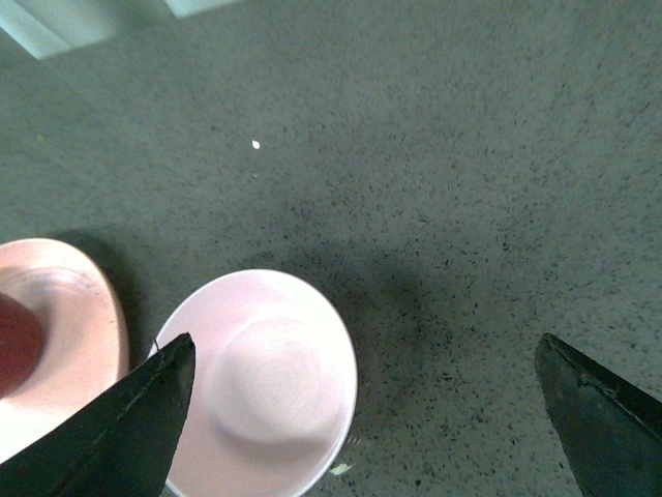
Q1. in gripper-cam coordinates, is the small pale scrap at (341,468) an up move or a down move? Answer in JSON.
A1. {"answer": "down"}

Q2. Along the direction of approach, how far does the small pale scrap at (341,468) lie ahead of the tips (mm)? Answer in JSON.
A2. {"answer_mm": 57}

